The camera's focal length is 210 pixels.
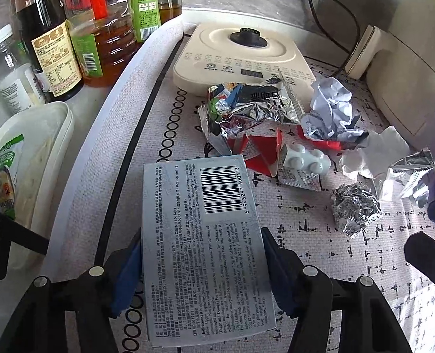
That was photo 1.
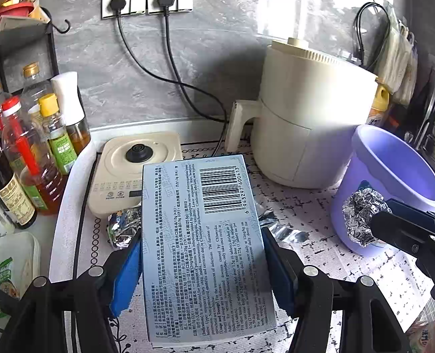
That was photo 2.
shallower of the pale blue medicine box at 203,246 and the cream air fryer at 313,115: the pale blue medicine box
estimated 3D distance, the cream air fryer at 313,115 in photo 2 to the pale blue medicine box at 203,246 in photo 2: 27.3 centimetres
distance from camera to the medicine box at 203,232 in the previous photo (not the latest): 10.1 centimetres
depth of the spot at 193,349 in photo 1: 9.5 centimetres
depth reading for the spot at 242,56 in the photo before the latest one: 22.4 centimetres
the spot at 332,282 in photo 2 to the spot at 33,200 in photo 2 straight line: 40.5 centimetres
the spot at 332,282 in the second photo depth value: 6.5 centimetres
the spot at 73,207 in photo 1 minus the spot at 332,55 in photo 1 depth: -20.0 centimetres
